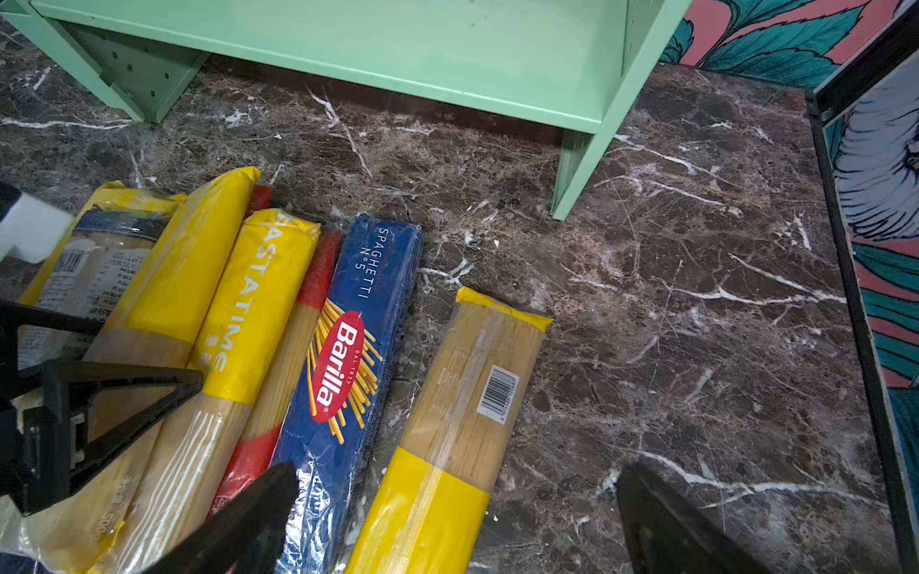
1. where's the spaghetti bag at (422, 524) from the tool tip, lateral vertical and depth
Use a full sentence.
For the tool tip to get to the spaghetti bag at (422, 524), move it 0.022 meters to the left, 0.151 meters down and 0.075 meters forward.
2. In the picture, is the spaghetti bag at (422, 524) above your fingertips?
No.
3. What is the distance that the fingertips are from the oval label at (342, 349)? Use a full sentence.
The separation between the fingertips and the oval label at (342, 349) measures 0.186 meters.
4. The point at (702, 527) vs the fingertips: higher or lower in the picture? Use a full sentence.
In the picture, the point at (702, 527) appears lower than the fingertips.
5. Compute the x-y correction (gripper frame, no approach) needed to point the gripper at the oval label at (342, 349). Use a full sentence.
The sideways and vertical offset from the gripper's axis to the oval label at (342, 349) is 0.087 meters to the left and 0.064 meters down.
